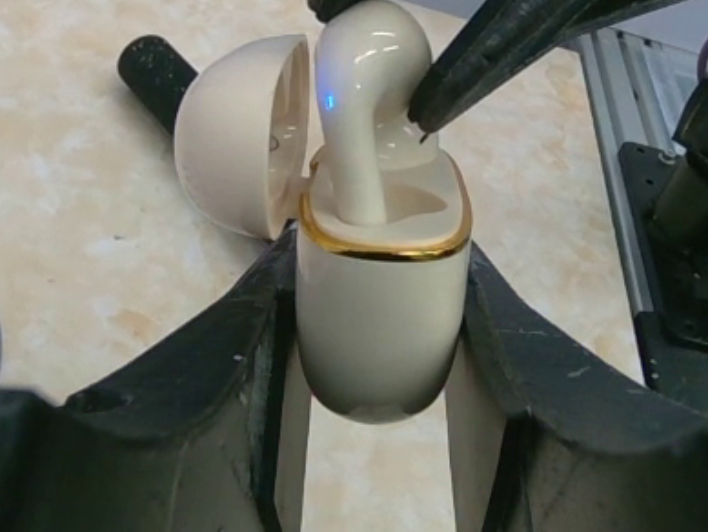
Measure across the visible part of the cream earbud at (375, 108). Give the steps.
True size: about 2.7 cm
Opposite edges: (369, 0), (382, 222)
Size in pixels = sqrt((382 - 369)^2 + (222 - 0)^2) = 222 px
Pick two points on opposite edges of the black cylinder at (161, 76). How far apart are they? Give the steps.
True size: about 3.8 cm
Opposite edges: (140, 98), (182, 56)
Size in pixels = sqrt((182 - 140)^2 + (98 - 56)^2) = 59 px
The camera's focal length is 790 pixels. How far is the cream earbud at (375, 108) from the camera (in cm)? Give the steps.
Depth = focal length * true size / size in pixels = 790 * 2.7 / 222 = 9.6 cm
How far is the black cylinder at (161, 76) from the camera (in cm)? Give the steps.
Depth = focal length * true size / size in pixels = 790 * 3.8 / 59 = 50.9 cm
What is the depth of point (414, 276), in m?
0.09
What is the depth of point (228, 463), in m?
0.06
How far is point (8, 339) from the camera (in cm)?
36.0
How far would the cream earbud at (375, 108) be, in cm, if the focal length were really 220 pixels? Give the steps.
Depth = focal length * true size / size in pixels = 220 * 2.7 / 222 = 2.7 cm
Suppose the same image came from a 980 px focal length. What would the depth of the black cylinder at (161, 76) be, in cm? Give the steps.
Depth = focal length * true size / size in pixels = 980 * 3.8 / 59 = 63.1 cm
